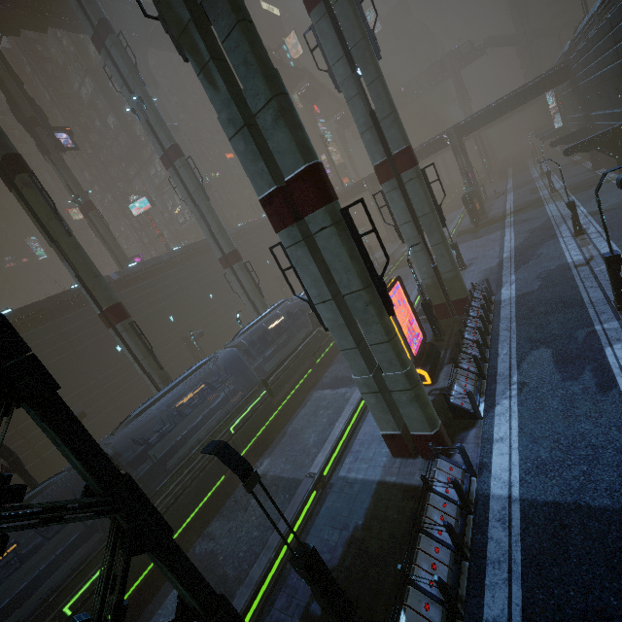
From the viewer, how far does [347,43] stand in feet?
55.8

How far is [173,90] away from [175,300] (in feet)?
140

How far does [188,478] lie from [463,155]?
50.0 metres

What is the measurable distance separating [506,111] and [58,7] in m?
52.2

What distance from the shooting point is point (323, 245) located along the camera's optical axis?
894 cm

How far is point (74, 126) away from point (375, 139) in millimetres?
68297

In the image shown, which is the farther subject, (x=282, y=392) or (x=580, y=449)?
(x=282, y=392)

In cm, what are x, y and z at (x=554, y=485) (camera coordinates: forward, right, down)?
(823, 644, 461)

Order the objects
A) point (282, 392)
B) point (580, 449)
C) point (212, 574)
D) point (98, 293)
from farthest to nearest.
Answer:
point (282, 392) → point (98, 293) → point (212, 574) → point (580, 449)

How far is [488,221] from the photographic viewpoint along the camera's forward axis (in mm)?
37031

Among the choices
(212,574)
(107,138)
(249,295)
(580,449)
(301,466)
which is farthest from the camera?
(107,138)

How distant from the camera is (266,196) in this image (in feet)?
29.8

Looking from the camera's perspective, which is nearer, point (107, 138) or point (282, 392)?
point (282, 392)

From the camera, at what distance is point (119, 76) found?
76.4 ft

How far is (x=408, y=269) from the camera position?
38656mm

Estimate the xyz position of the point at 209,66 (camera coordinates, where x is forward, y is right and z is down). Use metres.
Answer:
(8.21, -2.68, -6.45)

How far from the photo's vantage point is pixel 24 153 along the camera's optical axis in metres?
67.2

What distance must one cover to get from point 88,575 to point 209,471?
212 inches

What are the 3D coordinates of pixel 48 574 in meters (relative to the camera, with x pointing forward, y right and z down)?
(12.20, -10.32, 10.35)

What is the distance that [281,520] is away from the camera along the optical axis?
39.2 ft

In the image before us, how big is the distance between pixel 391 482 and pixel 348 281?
716 centimetres

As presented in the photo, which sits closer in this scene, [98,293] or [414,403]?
[414,403]

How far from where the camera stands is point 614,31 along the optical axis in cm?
1997
